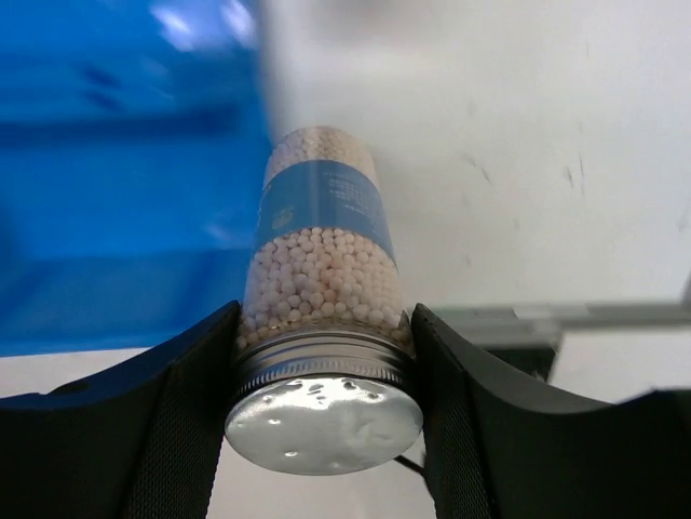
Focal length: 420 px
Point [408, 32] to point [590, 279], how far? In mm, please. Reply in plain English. Around 274 millimetres, point to point.
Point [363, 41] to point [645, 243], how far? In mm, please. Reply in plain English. Around 304 millimetres, point to point.
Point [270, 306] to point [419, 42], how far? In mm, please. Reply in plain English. Around 252 millimetres, point to point.
